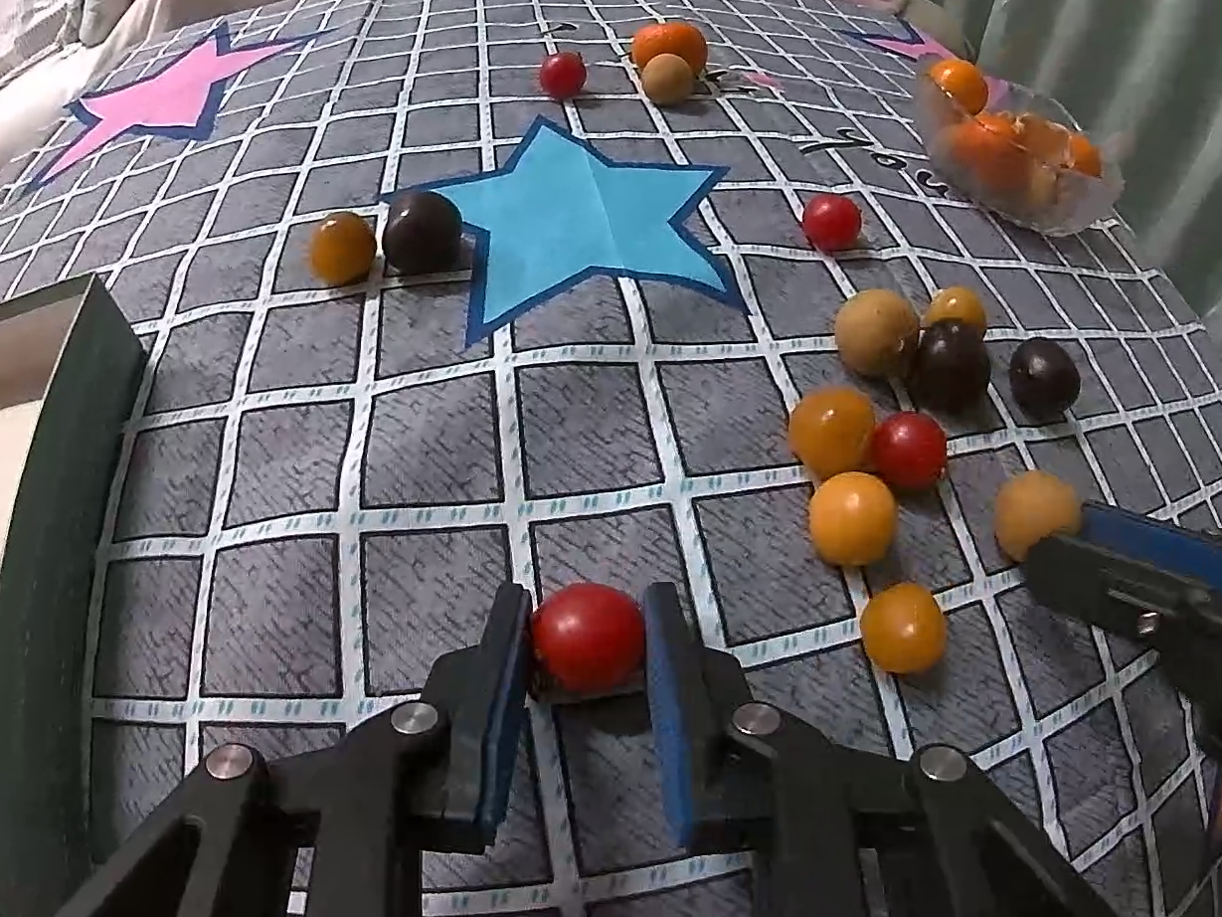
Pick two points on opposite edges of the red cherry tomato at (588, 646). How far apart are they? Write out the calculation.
Actual size ≈ 2.1 cm
Edge pixels: (585, 583), (591, 692)
Size in pixels = √((591 - 585)² + (692 - 583)²) = 109 px
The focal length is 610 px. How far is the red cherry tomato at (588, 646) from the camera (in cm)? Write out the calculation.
Distance = focal length × actual size / size in pixels = 610 × 2.1 / 109 = 11.8 cm
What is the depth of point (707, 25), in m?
0.340
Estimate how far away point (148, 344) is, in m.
0.167
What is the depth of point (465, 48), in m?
0.299
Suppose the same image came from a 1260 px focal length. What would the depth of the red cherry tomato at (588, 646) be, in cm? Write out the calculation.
Distance = focal length × actual size / size in pixels = 1260 × 2.1 / 109 = 24.3 cm
